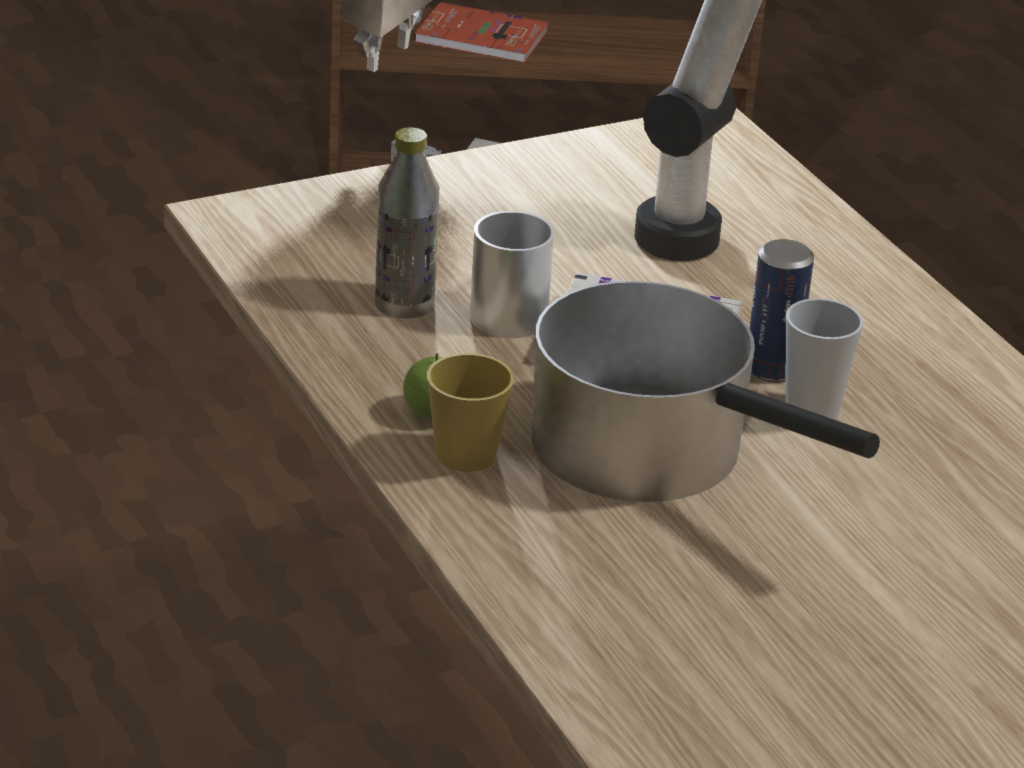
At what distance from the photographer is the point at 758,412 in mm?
2369

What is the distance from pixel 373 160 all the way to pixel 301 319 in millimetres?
2006

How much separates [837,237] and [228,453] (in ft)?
4.30

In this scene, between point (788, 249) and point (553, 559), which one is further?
point (788, 249)

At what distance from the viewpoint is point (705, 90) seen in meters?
2.71

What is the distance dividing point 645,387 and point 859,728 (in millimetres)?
513

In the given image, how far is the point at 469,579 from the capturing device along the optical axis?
2.33m

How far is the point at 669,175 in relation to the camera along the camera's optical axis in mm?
2780

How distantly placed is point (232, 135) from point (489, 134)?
0.45m

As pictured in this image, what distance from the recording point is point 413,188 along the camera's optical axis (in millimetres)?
2613

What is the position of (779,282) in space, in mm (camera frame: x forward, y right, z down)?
(2560, 253, -96)

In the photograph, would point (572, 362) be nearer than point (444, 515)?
No

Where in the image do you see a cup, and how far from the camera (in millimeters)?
[820,353], 2509 millimeters

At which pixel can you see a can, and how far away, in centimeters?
[774,302], 257.3 centimeters

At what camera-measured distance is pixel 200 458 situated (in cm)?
389.6

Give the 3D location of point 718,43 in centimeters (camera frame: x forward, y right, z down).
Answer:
(267.8, 20.5, -33.7)

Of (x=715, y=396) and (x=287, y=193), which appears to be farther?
(x=287, y=193)

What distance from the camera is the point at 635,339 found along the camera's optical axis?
2.58 metres

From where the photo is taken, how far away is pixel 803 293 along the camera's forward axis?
257.4 cm
